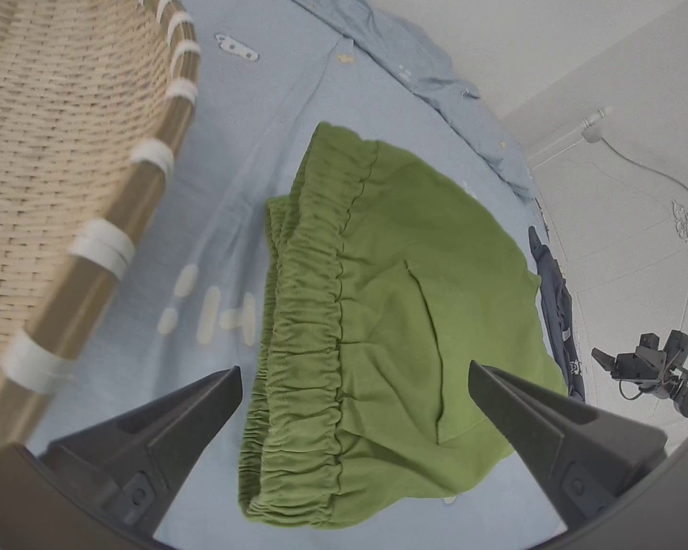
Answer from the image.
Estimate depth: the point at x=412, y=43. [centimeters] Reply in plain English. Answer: In camera coordinates, the point at x=412, y=43 has a depth of 40.8 centimeters.
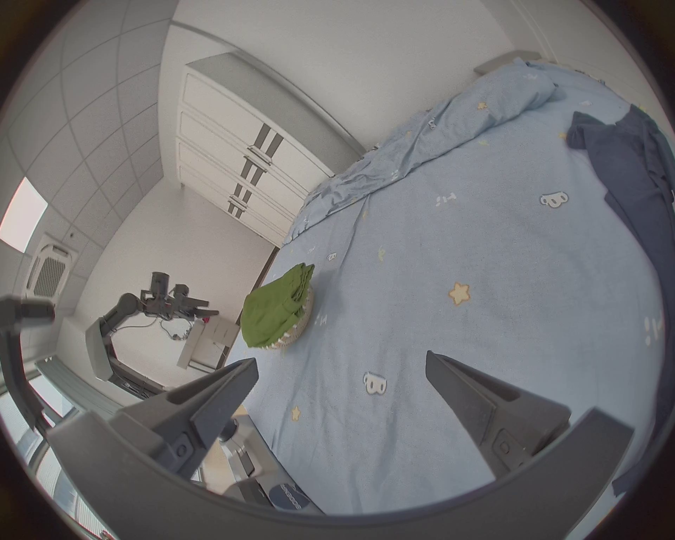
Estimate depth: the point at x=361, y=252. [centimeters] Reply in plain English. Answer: In camera coordinates, the point at x=361, y=252 has a depth of 51.7 centimeters.
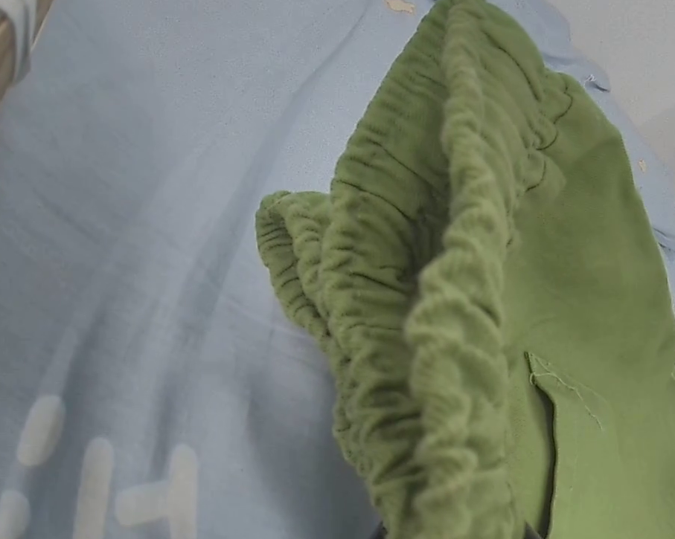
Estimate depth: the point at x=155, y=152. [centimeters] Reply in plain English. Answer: In camera coordinates, the point at x=155, y=152 has a depth of 13.0 centimeters.
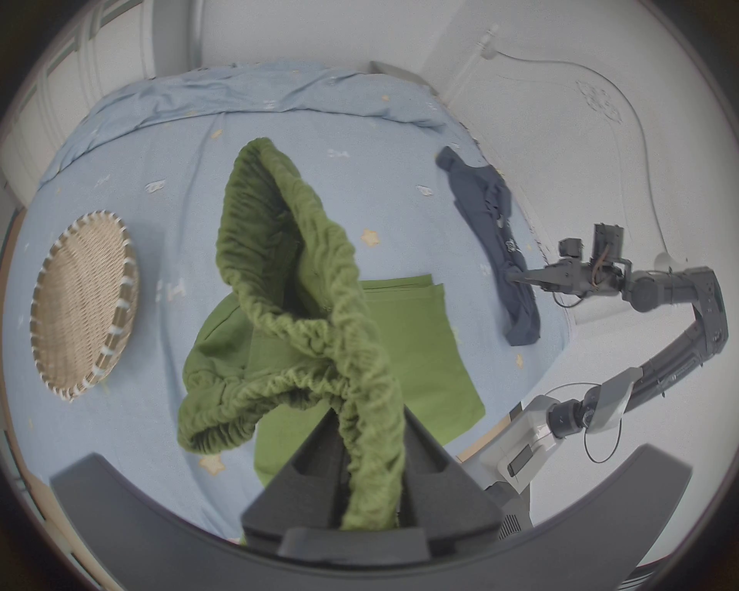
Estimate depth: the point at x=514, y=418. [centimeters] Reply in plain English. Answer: In camera coordinates, the point at x=514, y=418 has a depth of 35.4 centimeters.
